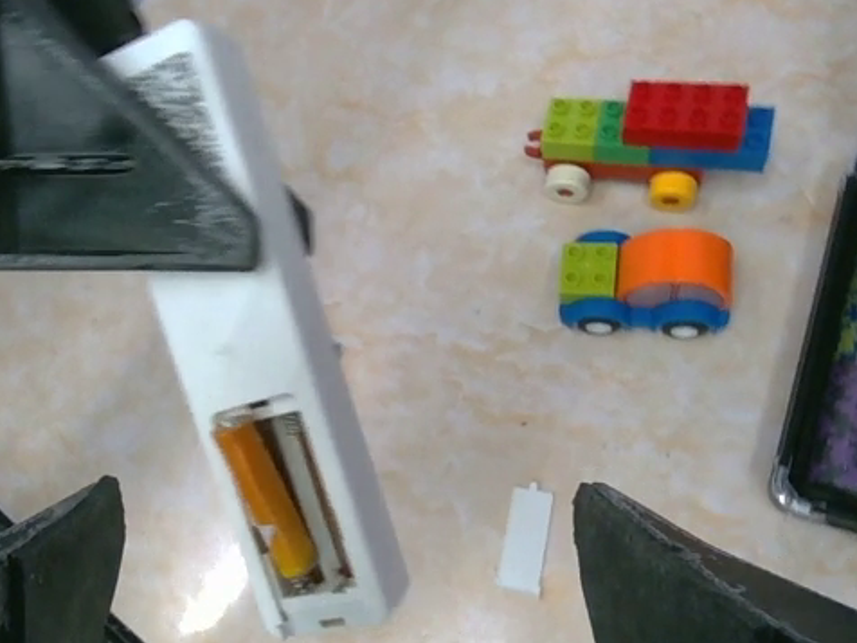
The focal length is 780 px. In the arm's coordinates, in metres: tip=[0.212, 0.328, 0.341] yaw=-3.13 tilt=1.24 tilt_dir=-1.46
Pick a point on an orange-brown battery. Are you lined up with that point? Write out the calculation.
Orange-brown battery: at (258, 478)
Where the gripper would land if it went straight down: (413, 545)
Error right in the image ≈ -0.032 m
Error up in the image ≈ 0.013 m
Image right, in the arm's axes = (cos(yaw), sin(yaw)) = (cos(-3.13), sin(-3.13)) = (-1.000, -0.012)
Image up, in the arm's axes = (-sin(yaw), cos(yaw)) = (0.012, -1.000)
Move = error right * image right + error up * image up = -0.032 * (-1.000, -0.012) + 0.013 * (0.012, -1.000) = (0.032, -0.013) m
New position = tip + move = (0.212, 0.328) + (0.032, -0.013) = (0.244, 0.315) m
Distance to move = sqrt(0.032^2 + (-0.013)^2) = 0.035 m
Lined up (within 0.02 m)? 0.035 >= 0.02, so no
